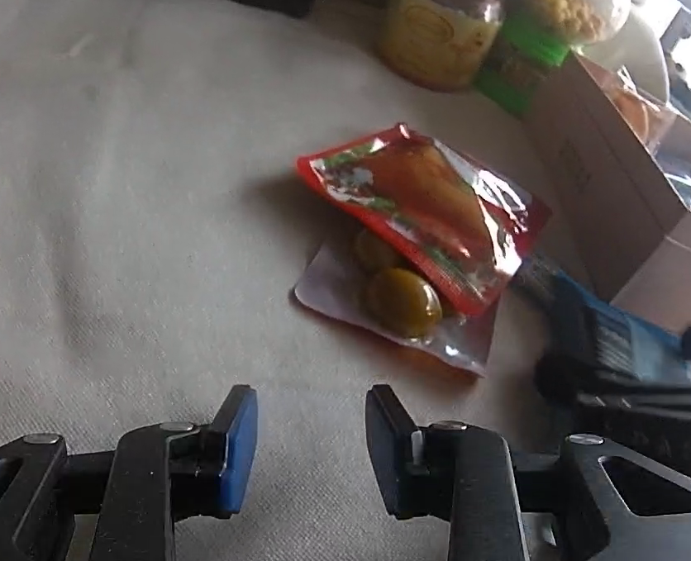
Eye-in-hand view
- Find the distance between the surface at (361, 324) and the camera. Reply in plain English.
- Around 21.9 centimeters.
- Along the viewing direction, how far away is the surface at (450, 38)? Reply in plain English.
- Estimated at 38.8 centimeters.
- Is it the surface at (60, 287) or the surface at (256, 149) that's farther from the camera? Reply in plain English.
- Probably the surface at (256, 149).
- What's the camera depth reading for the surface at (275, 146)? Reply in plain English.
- Close to 27.9 centimeters.
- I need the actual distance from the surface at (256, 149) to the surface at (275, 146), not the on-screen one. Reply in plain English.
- Approximately 1.1 centimeters.
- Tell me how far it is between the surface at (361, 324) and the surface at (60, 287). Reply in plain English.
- Best guess: 10.3 centimeters.
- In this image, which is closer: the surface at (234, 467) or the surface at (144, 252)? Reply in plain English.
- Pretty sure it's the surface at (234, 467).
